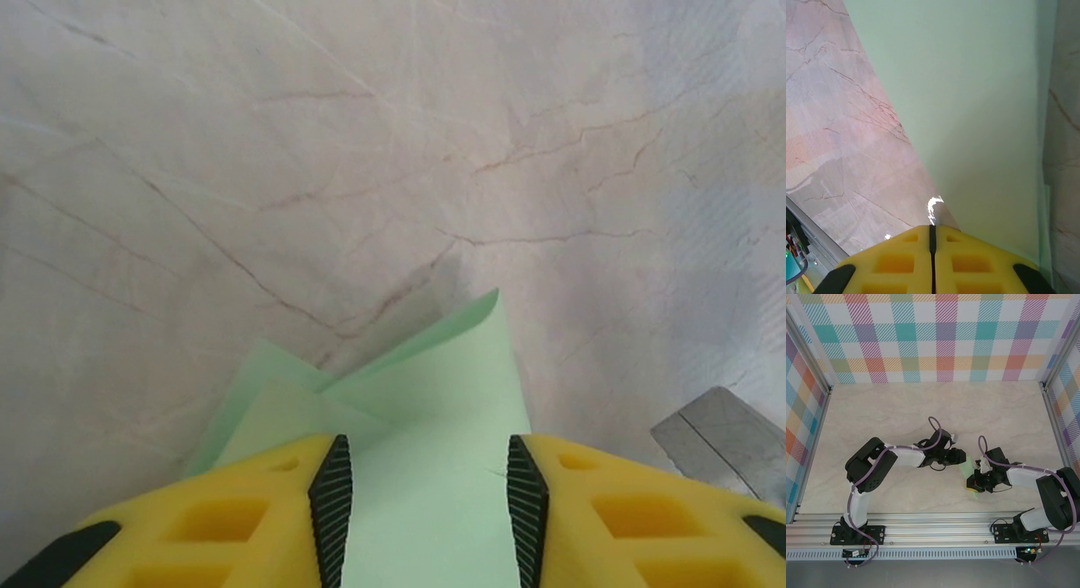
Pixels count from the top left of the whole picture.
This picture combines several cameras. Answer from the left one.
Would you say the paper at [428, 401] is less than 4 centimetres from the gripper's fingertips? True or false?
True.
